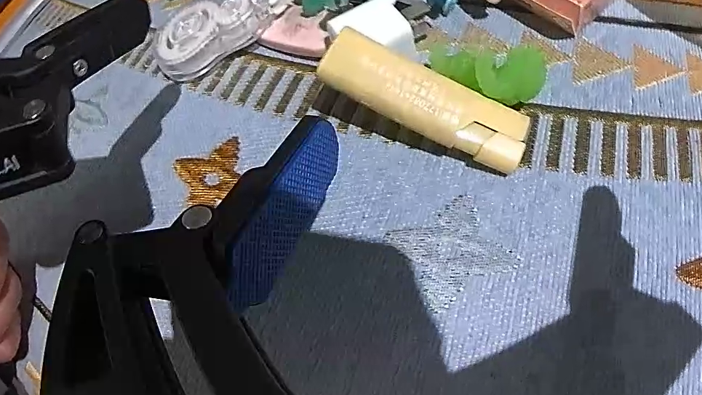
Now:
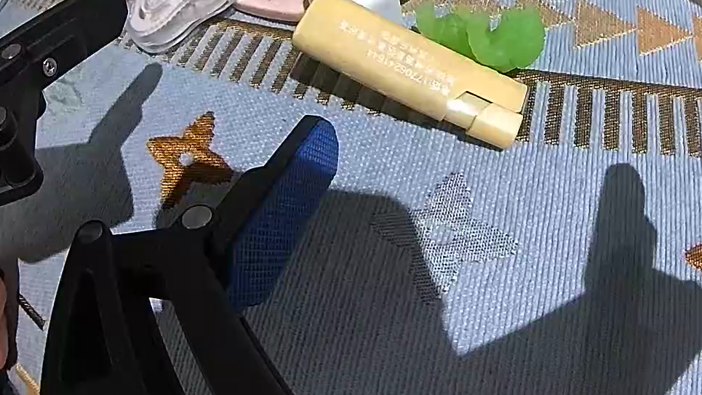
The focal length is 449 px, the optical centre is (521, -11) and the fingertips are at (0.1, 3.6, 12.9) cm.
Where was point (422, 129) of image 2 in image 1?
[433, 156]
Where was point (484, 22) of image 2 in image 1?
[491, 59]
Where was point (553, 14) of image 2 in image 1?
[555, 52]
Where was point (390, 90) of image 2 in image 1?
[404, 119]
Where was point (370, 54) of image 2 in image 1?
[387, 87]
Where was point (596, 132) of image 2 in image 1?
[593, 159]
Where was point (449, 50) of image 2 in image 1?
[458, 84]
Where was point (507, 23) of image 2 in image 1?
[512, 61]
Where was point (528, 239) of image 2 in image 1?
[529, 255]
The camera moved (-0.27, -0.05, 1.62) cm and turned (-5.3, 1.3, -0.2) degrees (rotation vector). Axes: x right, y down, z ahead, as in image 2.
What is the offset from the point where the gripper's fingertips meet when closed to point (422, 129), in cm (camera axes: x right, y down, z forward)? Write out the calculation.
In image 1: (433, 156)
Lens distortion: too large to triangulate
Depth by eye ≈ 14.7 cm
Right of the camera ≈ -3.4 cm
Down from the camera ≈ 4.8 cm
Offset = (right, down, depth) − fingertips = (-3.4, 4.8, 14.7) − (0.1, 3.6, 12.9) = (-3.5, 1.2, 1.8) cm
Would the fingertips close on that exact spot? maybe
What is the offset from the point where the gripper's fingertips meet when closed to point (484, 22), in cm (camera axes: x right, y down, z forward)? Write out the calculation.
In image 1: (491, 59)
Lens distortion: small
Without the rotation = (491, 59) rotated by (5.3, -1.3, 0.2) degrees = (481, 17)
Shift in y = 17 − 22 = -5 px, too small to triangulate
Depth by eye ≈ 15.8 cm
Right of the camera = (x − centre x) × depth ÷ focal length = (484 − 521) × 15.8 ÷ 449 = -1.3 cm
Down from the camera = (y − centre y) × depth ÷ focal length = (22 − (-11)) × 15.8 ÷ 449 = 1.2 cm
Offset = (right, down, depth) − fingertips = (-1.3, 1.2, 15.8) − (0.1, 3.6, 12.9) = (-1.4, -2.4, 2.9) cm
Would the fingertips close on that exact spot? no
